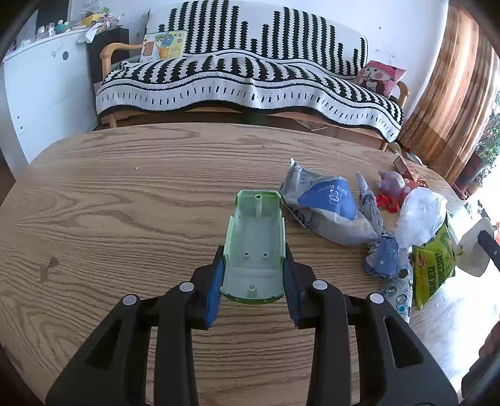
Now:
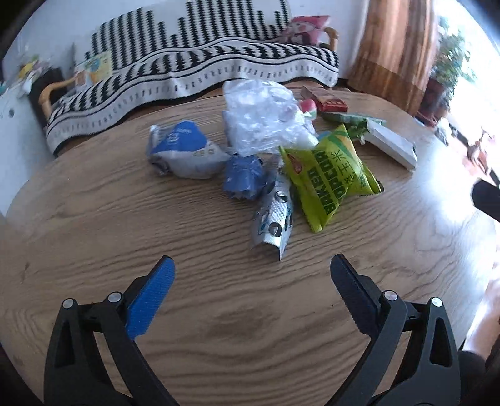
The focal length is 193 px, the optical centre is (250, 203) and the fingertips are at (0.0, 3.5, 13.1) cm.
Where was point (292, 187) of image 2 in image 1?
[413, 276]
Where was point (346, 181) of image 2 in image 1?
[447, 275]
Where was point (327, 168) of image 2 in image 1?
[440, 267]
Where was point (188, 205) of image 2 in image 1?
[326, 271]
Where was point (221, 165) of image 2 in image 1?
[367, 240]
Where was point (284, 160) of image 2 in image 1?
[414, 254]
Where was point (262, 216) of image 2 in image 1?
[398, 298]
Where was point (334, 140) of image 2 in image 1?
[444, 242]
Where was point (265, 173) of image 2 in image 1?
[398, 258]
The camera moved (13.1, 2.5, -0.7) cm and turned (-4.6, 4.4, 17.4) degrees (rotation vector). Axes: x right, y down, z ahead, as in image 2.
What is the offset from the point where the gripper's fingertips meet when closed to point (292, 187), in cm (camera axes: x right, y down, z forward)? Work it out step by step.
Same point in image 1: (413, 276)
Lens distortion: too large to triangulate
Estimated depth ≈ 15.6 cm
Right of the camera = (x - centre x) * depth / focal length = (292 - 250) * 15.6 / 193 = 3.4 cm
Down from the camera = (y - centre y) * depth / focal length = (187 - 203) * 15.6 / 193 = -1.3 cm
From the fingertips = (right, down, depth) - fingertips = (3.4, -1.3, 15.6) - (0.0, 3.5, 13.1) = (3.4, -4.8, 2.5) cm
Between the fingers? no
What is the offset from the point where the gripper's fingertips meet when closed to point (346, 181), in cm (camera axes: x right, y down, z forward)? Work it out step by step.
Same point in image 1: (447, 275)
Lens distortion: too large to triangulate
Estimated depth ≈ 13.8 cm
Right of the camera ≈ 7.6 cm
Down from the camera ≈ -1.7 cm
From the fingertips = (right, down, depth) - fingertips = (7.6, -1.7, 13.8) - (0.0, 3.5, 13.1) = (7.6, -5.2, 0.7) cm
Between the fingers? no
